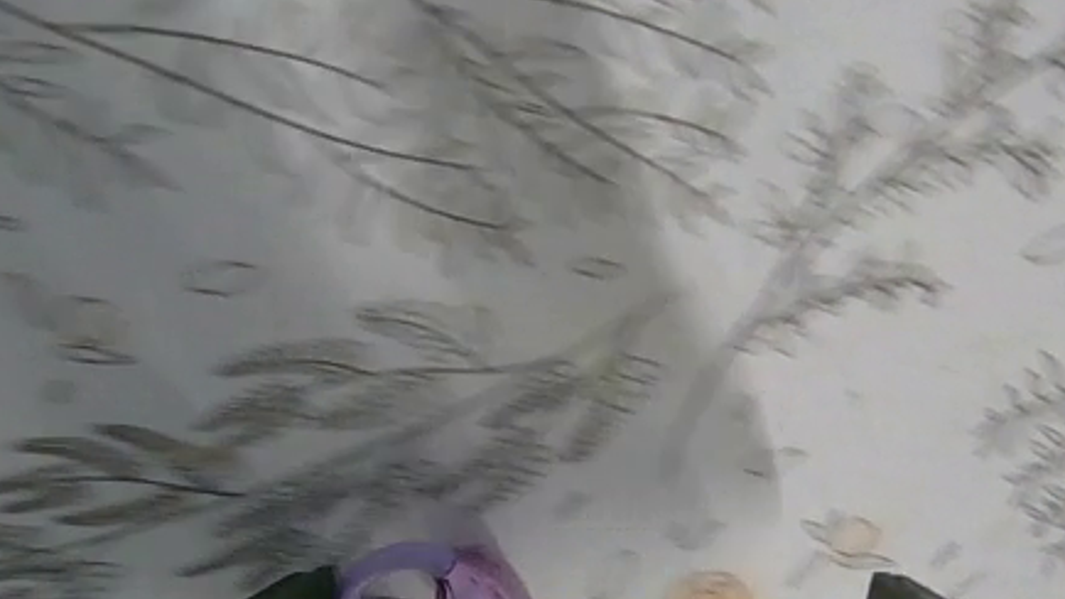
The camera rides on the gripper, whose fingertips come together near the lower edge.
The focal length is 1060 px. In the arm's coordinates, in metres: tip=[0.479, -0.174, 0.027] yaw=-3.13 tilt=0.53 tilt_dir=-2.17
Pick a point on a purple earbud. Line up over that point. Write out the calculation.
Purple earbud: at (479, 595)
Going straight down, the gripper lands at: (568, 546)
Offset right in the picture: about -0.014 m
Offset up in the picture: about -0.004 m
Picture right, in the arm's axes = (cos(yaw), sin(yaw)) = (cos(-3.13), sin(-3.13)) = (-1.000, -0.012)
Picture up, in the arm's axes = (-sin(yaw), cos(yaw)) = (0.012, -1.000)
Move = offset right * picture right + offset up * picture up = -0.014 * (-1.000, -0.012) + (-0.004) * (0.012, -1.000) = (0.014, 0.004) m
New position = tip + move = (0.479, -0.174) + (0.014, 0.004) = (0.493, -0.170) m
Distance to move = sqrt(0.014^2 + 0.004^2) = 0.015 m
Lined up before moving (within 0.02 m)? 0.015 < 0.02, so yes
